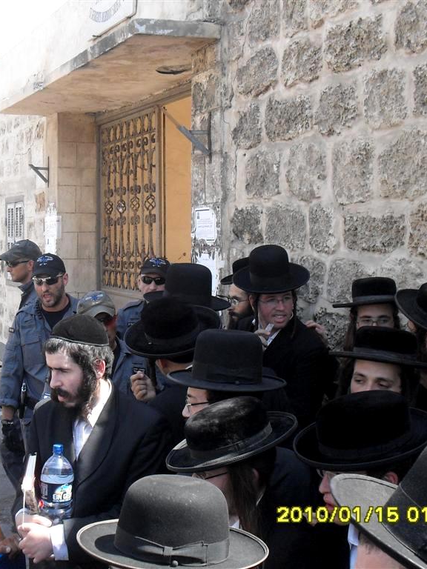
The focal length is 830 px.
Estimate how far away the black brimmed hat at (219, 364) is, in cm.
244.3
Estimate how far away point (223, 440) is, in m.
2.101
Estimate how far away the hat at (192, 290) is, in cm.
311.0
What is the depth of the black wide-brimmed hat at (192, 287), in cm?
311.0
